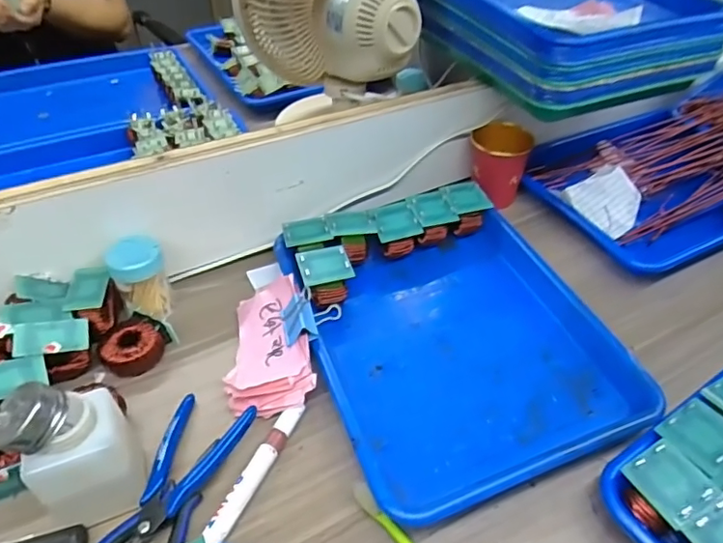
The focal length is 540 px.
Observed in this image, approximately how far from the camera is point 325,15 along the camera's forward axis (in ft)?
1.94

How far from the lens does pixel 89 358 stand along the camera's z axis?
1.548 ft

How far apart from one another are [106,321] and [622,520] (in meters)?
0.44

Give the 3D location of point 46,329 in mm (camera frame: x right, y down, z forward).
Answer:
(-252, 47, 450)

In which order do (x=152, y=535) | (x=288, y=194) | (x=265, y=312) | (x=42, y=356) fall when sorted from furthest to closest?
1. (x=288, y=194)
2. (x=265, y=312)
3. (x=42, y=356)
4. (x=152, y=535)

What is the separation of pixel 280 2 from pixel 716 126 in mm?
617

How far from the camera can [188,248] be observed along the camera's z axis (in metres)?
0.54

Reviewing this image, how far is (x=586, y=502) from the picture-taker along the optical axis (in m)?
0.39

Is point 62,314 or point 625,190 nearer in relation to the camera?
point 62,314

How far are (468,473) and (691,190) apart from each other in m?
0.50

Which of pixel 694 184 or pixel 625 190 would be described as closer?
pixel 625 190

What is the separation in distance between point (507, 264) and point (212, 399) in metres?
0.32

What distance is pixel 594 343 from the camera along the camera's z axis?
1.576 ft

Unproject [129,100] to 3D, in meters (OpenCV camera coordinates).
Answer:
(-0.378, -0.281, 0.902)

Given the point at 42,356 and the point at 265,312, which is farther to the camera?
the point at 265,312

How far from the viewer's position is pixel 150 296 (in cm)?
51.3

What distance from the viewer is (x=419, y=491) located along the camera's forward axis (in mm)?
394

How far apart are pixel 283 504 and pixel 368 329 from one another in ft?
0.56

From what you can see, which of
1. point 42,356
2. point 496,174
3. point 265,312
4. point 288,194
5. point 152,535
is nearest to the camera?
point 152,535

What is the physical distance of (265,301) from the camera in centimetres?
51.0

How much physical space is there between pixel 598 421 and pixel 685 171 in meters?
0.43

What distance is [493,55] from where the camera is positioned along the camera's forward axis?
1.880 feet

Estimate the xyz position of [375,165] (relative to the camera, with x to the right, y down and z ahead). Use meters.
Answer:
(0.017, -0.118, 0.596)
